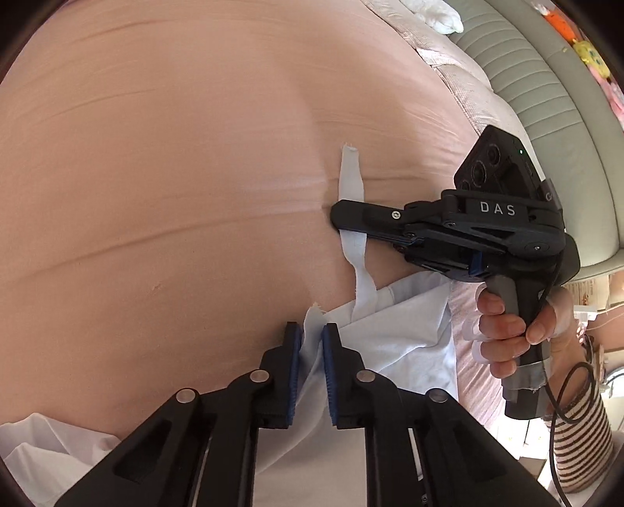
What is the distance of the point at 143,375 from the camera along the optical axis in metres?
0.081

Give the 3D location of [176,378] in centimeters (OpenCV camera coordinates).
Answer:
(-5.9, 5.1, 8.8)

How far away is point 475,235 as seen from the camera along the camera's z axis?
0.100 metres

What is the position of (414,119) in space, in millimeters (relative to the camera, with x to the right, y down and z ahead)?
(123, -169, 221)

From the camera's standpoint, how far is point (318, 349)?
118 millimetres

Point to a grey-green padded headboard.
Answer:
[546, 97]

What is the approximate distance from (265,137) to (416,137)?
0.172 m

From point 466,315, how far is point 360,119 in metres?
0.200

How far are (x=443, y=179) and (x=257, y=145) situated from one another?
19.5 cm

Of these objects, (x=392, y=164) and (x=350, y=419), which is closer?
(x=350, y=419)

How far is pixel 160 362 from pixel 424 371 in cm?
16.2

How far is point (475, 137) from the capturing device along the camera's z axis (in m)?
0.348

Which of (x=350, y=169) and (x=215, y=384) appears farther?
(x=350, y=169)

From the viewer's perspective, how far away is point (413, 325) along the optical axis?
143 millimetres

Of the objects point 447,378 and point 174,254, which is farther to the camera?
point 447,378

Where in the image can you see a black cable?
(564, 390)

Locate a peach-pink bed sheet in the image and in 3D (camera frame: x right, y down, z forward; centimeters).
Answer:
(175, 156), at (-7.1, -5.8, 10.4)

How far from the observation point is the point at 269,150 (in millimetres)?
129

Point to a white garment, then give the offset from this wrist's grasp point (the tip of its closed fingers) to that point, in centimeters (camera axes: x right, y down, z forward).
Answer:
(393, 331), offset (5.2, 0.5, 0.6)

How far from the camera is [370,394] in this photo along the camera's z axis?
0.067 meters

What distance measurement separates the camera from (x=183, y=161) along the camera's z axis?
10.6 cm

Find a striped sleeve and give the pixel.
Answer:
(581, 440)
